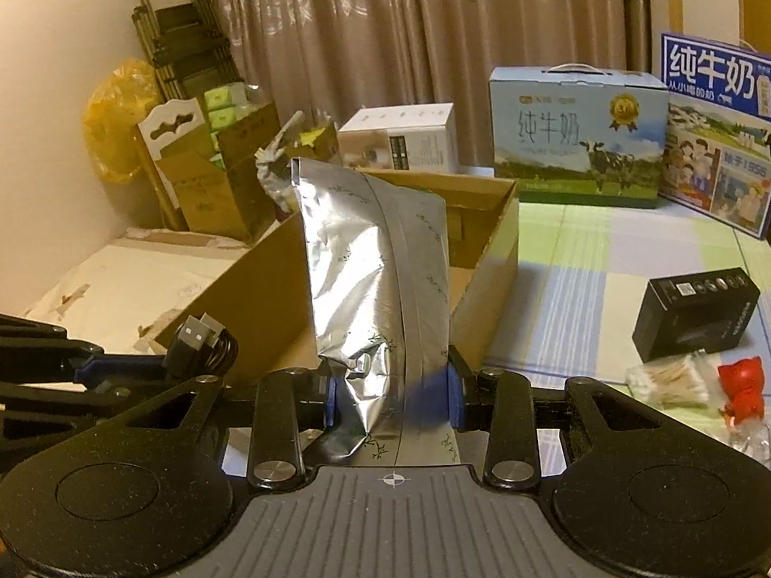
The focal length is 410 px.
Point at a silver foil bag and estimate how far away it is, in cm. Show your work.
Location: (377, 242)
Edges: (313, 314), (449, 308)
Span in the image = √((449 - 313)² + (314 - 308)²) = 136 px
Actual span ≈ 4.3 cm
Distance from the camera = focal length · actual span / span in the image = 410 · 4.3 / 136 = 13.0 cm
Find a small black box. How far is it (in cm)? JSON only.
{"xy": [697, 311], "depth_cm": 29.2}
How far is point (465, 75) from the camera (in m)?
1.452
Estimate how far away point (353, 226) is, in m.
0.129
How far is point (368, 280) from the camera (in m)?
0.121
